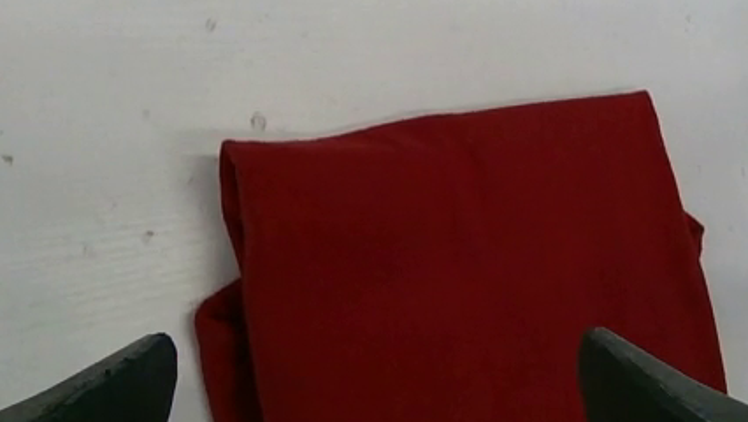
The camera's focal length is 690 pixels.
The lateral move that lines the hand up with the red cloth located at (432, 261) is 17 mm to the right.
